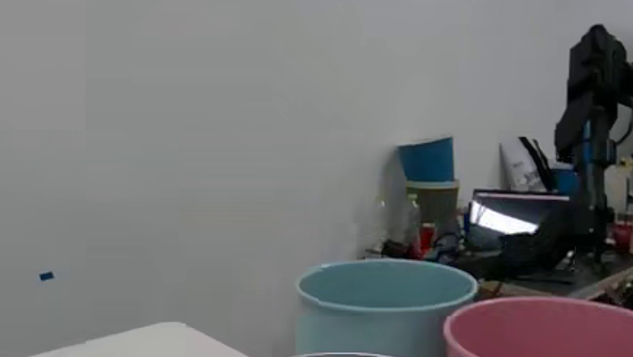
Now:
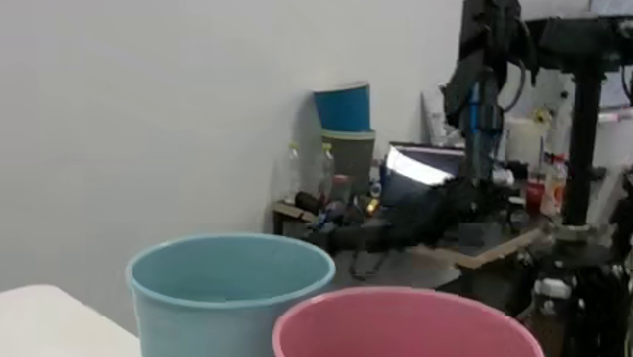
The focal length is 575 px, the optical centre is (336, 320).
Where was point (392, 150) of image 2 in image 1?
[476, 198]
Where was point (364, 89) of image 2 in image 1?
[448, 141]
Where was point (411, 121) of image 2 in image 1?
[491, 171]
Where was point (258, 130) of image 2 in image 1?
[348, 183]
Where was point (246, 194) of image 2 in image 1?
[337, 243]
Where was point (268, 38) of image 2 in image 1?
[358, 99]
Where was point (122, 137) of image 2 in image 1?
[228, 193]
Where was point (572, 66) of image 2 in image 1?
out of view
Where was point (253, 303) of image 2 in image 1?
[416, 309]
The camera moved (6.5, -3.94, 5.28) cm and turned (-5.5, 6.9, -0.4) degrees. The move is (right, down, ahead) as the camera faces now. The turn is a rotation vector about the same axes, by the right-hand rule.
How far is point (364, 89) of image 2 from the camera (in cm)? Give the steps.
Same point in image 1: (448, 141)
Lens distortion: small
With the camera's turn undone = (448, 141) rotated by (5.5, -6.9, 0.4) degrees = (382, 82)
Shift in x = 382 - 364 = 18 px
Pixels from centre = 382 - 336 = 46 px
Depth = (focal length * move right - pixels from centre * move ahead) / shift = (575 * 6.5 - 46 * 5.28) / 18 = (3737.5 - 242.88) / 18 = 3494.62 / 18 = 194.1 cm
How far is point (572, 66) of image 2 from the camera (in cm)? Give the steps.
Same point in image 1: out of view, so can't triangulate
Depth: about 64.9 cm
